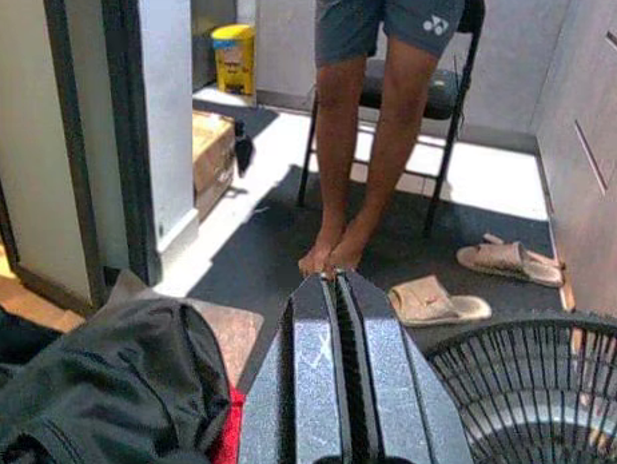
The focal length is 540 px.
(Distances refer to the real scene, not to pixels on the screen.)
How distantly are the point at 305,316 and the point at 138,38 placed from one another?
102.9 centimetres

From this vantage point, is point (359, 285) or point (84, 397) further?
point (84, 397)

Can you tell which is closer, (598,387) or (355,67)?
(598,387)

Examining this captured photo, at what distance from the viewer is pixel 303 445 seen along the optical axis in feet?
0.23

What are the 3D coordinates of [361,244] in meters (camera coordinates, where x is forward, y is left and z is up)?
(1.405, -0.134, -0.031)

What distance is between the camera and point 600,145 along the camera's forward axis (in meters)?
1.36

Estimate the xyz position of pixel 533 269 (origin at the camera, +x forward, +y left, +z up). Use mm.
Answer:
(1460, -592, -98)

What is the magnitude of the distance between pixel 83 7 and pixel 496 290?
1.13 metres

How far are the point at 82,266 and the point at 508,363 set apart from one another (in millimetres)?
926

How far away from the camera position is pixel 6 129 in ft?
3.34

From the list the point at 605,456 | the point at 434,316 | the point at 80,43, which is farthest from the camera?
the point at 434,316

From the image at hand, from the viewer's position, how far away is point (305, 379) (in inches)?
3.05

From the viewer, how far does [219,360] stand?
373mm

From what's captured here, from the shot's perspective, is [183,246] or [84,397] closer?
[84,397]

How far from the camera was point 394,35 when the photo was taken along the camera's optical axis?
1.19 metres

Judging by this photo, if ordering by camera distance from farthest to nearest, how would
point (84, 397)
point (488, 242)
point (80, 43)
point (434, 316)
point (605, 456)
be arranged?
point (488, 242), point (434, 316), point (80, 43), point (605, 456), point (84, 397)

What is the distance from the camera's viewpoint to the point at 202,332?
1.254 ft

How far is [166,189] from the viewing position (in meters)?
1.24

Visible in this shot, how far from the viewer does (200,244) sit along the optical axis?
145.0 centimetres

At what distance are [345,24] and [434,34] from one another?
0.20 metres

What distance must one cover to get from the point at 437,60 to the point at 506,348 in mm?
924

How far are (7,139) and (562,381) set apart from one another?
1.04m

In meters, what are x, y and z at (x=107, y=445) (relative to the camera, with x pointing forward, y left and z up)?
(0.298, 0.113, -0.120)
